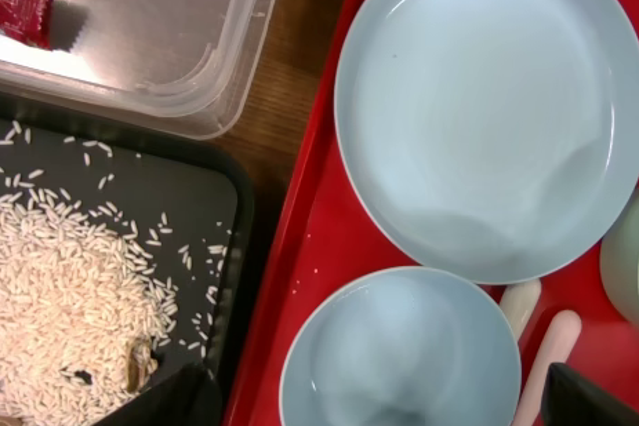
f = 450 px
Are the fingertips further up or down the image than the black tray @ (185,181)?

down

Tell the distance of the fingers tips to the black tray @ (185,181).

17.2 centimeters

